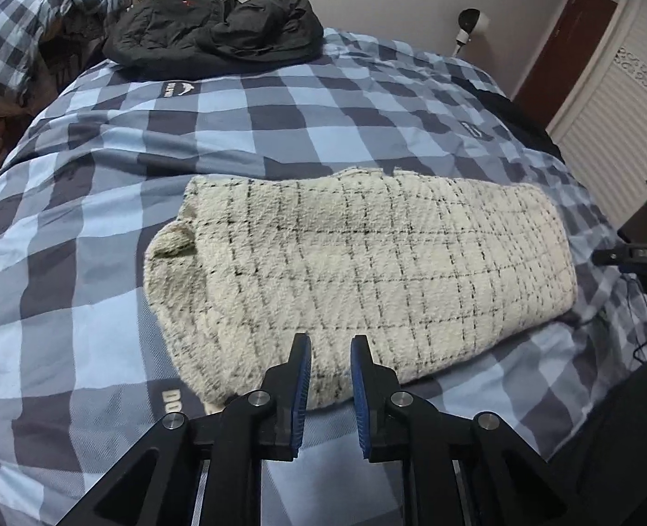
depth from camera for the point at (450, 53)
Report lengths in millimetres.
Roughly 1750 millimetres.
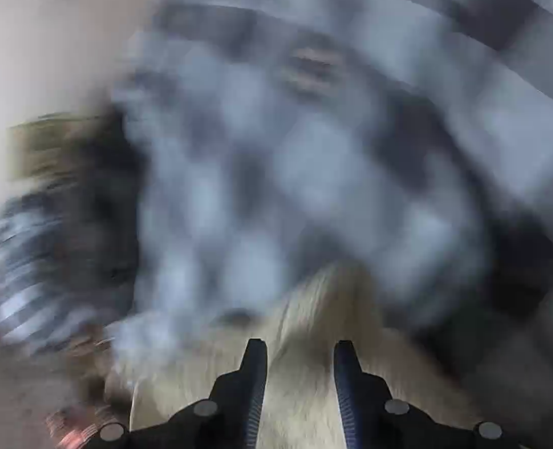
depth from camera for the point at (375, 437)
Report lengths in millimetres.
Roughly 64 millimetres.
